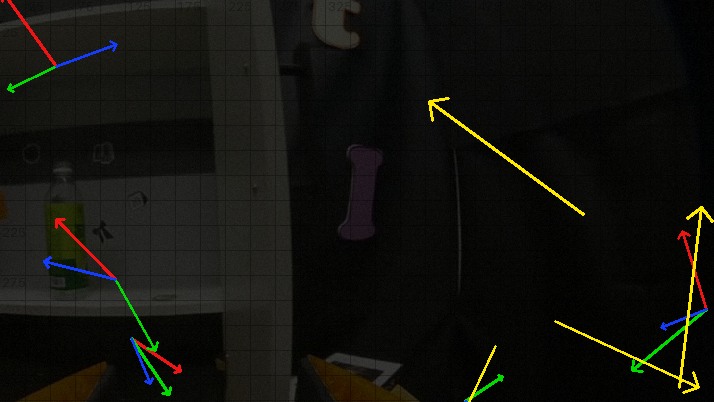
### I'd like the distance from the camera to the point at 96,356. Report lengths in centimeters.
62.1 centimetres

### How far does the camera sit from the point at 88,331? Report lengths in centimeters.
62.1 centimetres

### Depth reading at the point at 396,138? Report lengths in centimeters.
118.6 centimetres

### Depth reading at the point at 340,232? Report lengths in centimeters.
109.4 centimetres

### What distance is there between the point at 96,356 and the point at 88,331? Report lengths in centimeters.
6.5 centimetres

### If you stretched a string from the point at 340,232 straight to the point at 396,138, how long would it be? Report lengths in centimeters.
36.1 centimetres

